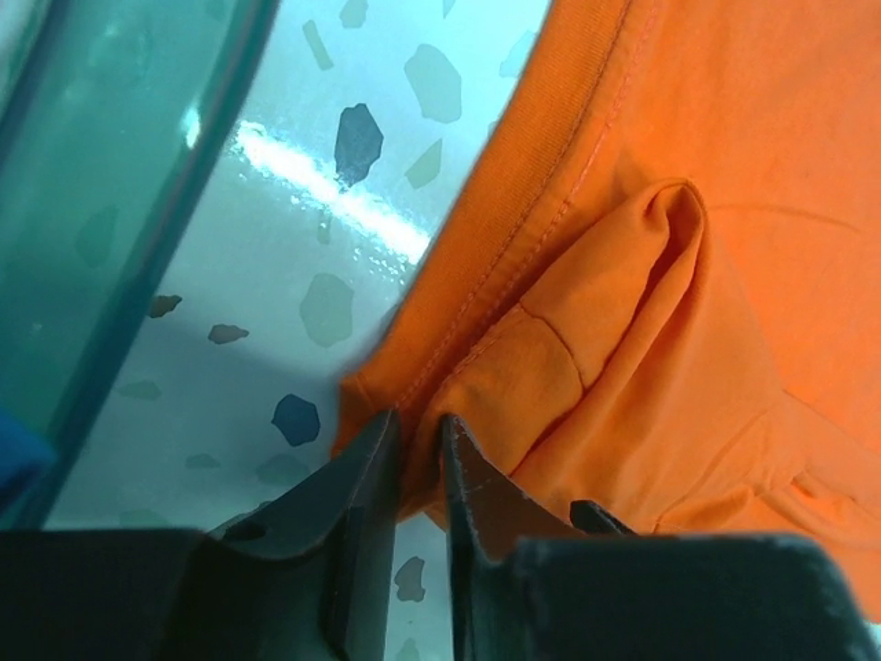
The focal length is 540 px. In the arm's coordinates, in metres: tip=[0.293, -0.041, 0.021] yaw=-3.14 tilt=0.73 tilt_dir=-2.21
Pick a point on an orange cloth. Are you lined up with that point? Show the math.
Orange cloth: at (653, 347)
Going straight down, the gripper lands at: (415, 419)
Gap right in the picture ~ 0.074 m
Gap up in the picture ~ 0.015 m
Picture right, in the arm's axes = (cos(yaw), sin(yaw)) = (cos(-3.14), sin(-3.14)) = (-1.000, -0.002)
Picture up, in the arm's axes = (-sin(yaw), cos(yaw)) = (0.002, -1.000)
Move = gap right * picture right + gap up * picture up = 0.074 * (-1.000, -0.002) + 0.015 * (0.002, -1.000) = (-0.074, -0.015) m
New position = tip + move = (0.293, -0.041) + (-0.074, -0.015) = (0.219, -0.056) m
Distance to move = sqrt((-0.074)**2 + (-0.015)**2) = 0.076 m
Lined up (within 0.02 m)? 0.076 >= 0.02, so no
